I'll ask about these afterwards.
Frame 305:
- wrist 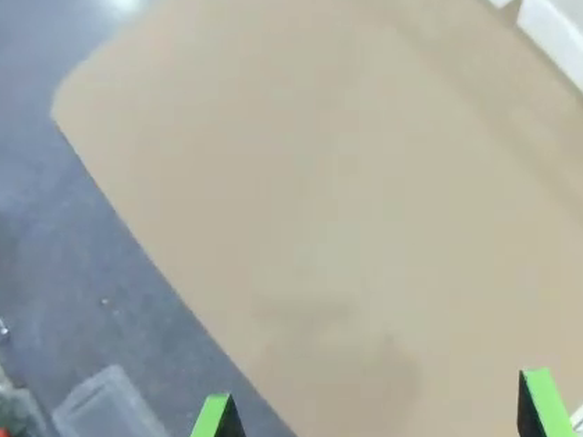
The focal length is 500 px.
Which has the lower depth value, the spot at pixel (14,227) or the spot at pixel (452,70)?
the spot at pixel (452,70)

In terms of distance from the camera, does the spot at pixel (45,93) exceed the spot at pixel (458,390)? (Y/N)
Y

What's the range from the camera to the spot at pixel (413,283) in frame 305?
0.434m

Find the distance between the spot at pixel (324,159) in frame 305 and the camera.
0.461m

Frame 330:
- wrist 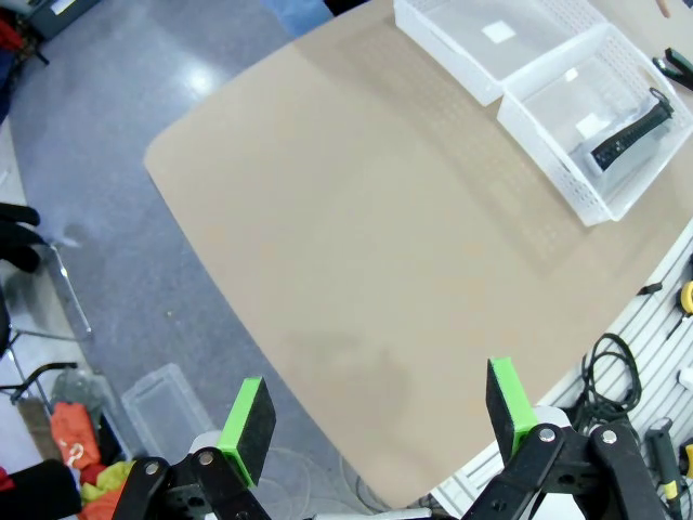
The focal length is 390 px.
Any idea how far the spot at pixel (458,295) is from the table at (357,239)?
0.138m

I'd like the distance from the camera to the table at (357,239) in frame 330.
0.471m

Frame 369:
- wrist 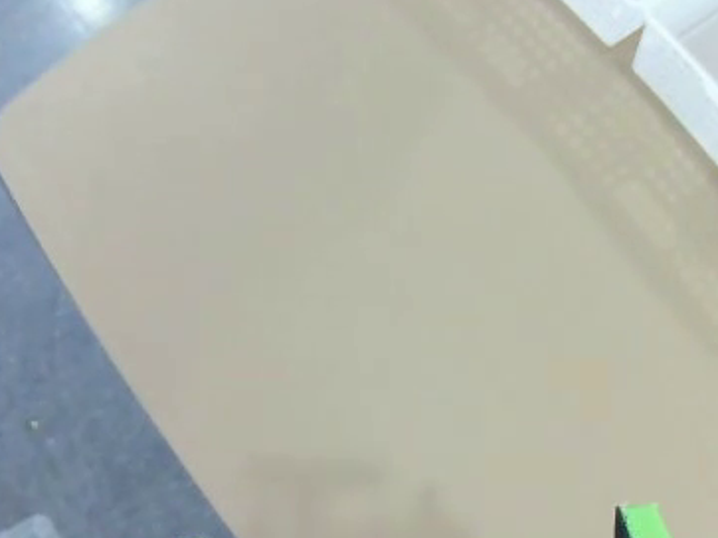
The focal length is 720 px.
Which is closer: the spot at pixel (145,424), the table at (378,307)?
the table at (378,307)

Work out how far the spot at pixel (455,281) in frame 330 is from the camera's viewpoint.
0.458m

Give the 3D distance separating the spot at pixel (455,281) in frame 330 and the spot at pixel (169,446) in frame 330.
1.373m

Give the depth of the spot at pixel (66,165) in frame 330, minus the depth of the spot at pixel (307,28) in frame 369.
1.014m

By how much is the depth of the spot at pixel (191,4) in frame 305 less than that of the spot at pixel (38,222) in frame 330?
0.868m

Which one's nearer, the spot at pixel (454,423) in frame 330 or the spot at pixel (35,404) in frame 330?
the spot at pixel (454,423) in frame 330

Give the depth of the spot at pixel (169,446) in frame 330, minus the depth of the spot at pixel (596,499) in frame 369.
0.882m

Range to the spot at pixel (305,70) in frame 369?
0.516m

